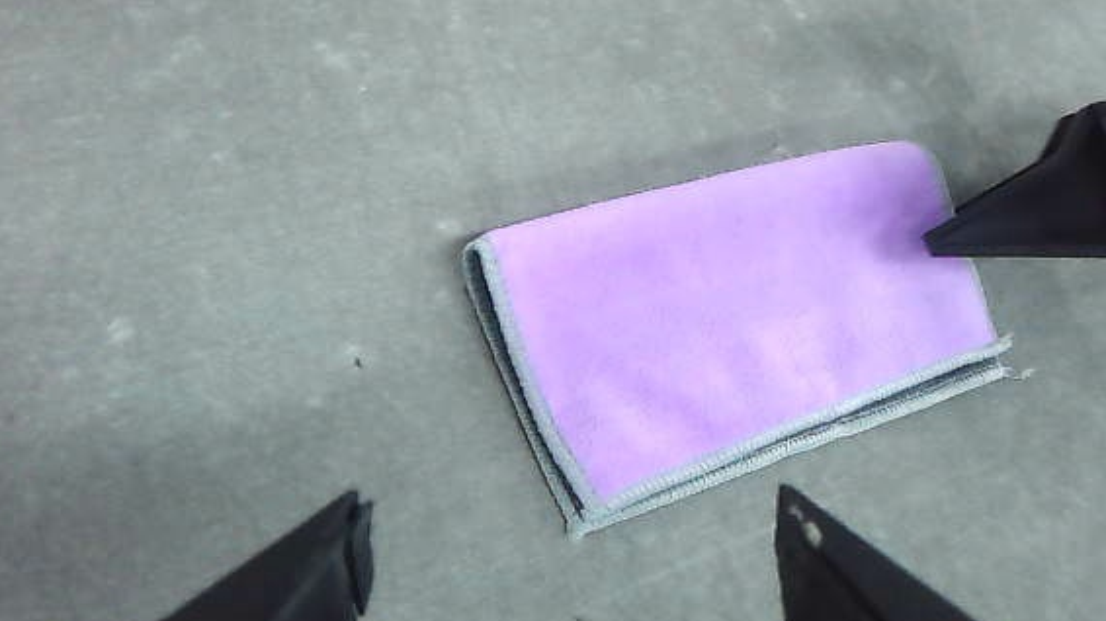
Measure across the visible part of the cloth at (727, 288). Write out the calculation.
Real size ~ 12.2 cm
Edges: (689, 184), (789, 453)
Size in pixels = sqrt((789 - 689)**2 + (453 - 184)**2) = 287 px
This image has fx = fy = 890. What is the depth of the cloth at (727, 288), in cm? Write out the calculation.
Depth = focal length * real size / size in pixels = 890 * 12.2 / 287 = 37.8 cm
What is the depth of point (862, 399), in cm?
38.4
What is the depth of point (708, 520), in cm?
34.4
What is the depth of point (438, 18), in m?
0.407
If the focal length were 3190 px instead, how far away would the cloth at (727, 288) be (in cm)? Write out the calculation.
Depth = focal length * real size / size in pixels = 3190 * 12.2 / 287 = 135.6 cm
